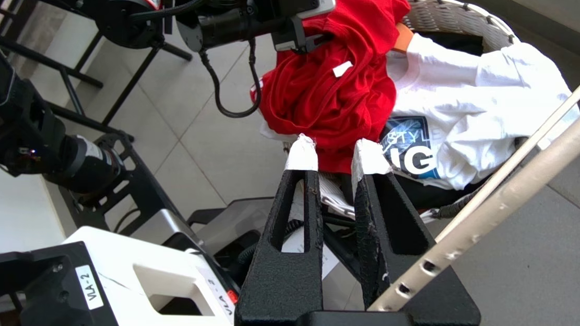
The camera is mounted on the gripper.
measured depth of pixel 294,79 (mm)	510
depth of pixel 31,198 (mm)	1444
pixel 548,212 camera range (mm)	640
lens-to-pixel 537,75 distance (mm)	375
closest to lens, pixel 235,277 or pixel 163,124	pixel 235,277
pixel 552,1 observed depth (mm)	556
